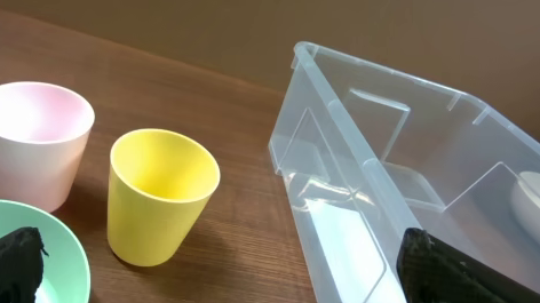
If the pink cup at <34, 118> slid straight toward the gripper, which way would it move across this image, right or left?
right
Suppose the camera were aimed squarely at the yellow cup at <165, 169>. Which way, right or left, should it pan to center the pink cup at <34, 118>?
left
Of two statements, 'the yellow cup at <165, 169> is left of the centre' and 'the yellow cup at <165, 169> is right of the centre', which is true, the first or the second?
the first
